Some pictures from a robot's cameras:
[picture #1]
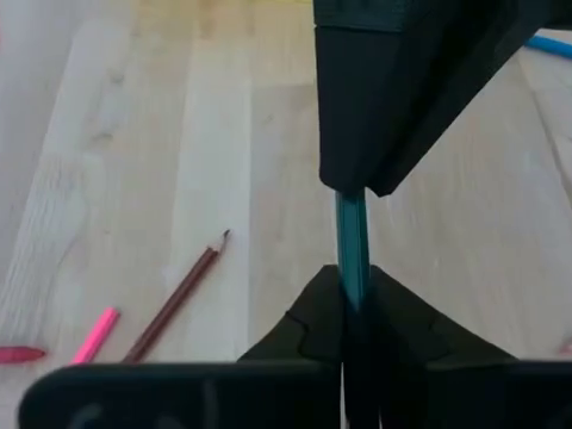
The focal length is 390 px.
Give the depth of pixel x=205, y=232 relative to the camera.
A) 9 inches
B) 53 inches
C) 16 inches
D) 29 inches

A

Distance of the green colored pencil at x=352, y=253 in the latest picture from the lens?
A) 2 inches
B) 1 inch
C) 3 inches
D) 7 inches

C

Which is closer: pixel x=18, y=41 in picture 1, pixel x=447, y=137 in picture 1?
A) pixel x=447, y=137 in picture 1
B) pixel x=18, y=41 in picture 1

A

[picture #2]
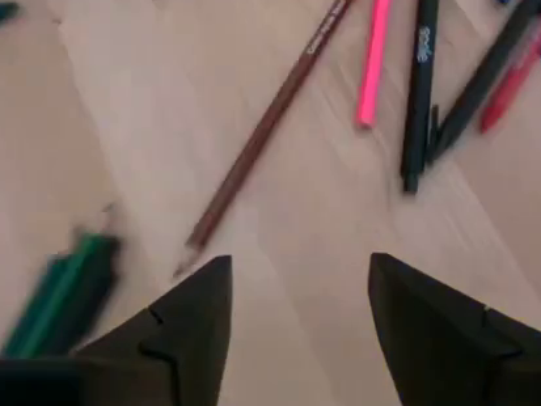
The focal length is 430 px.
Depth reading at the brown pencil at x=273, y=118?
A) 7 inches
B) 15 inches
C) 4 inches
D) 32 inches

A

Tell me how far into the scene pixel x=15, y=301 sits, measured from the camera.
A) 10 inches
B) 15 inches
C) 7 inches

C

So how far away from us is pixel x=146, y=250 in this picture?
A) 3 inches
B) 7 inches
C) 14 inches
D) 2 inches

B

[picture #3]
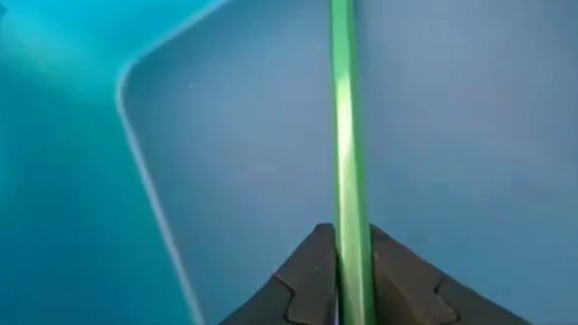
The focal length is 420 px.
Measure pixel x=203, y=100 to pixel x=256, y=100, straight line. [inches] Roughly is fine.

1 inch

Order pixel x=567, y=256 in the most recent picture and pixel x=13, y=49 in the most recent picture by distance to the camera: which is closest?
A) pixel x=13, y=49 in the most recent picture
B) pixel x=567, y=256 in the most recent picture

B

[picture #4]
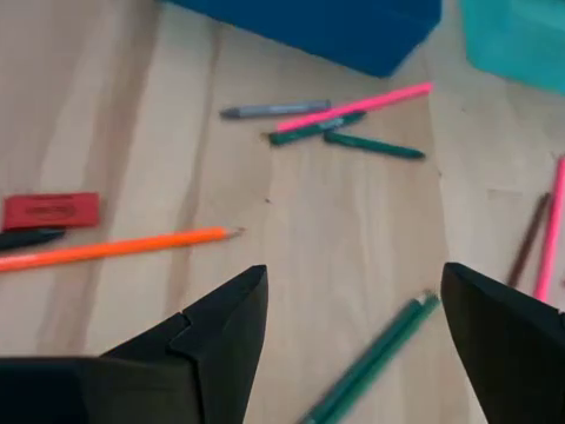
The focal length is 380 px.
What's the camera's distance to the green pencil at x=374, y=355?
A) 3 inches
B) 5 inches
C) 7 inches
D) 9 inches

D

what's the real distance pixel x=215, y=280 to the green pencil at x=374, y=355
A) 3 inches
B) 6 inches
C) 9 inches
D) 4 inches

D

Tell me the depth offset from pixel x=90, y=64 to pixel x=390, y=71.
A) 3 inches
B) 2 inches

B

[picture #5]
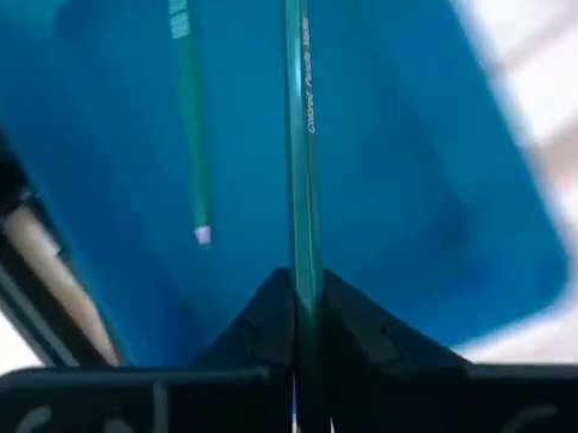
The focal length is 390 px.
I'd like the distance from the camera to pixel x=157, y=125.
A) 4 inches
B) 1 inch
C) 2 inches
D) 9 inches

D

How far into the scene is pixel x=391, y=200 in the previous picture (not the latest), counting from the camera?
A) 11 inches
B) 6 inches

A

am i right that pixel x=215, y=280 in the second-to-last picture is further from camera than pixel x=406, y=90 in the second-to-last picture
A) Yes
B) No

B

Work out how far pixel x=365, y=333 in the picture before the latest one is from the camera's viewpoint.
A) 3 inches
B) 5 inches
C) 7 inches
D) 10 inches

D

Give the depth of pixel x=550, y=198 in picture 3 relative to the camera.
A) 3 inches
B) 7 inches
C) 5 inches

C

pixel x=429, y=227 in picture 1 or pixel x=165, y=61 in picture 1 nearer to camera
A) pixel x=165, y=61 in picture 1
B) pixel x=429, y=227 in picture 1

B

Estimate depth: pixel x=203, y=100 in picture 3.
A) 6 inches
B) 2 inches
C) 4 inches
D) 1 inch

A

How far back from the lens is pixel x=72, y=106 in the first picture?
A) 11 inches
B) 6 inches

A

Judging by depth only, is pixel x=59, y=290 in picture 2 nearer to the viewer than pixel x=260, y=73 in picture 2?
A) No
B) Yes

B

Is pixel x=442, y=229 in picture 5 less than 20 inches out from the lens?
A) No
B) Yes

B

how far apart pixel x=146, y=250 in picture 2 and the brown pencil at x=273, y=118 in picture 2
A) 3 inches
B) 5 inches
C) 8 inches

A

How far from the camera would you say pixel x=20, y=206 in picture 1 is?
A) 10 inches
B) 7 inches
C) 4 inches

A

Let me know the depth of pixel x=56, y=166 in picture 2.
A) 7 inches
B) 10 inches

A

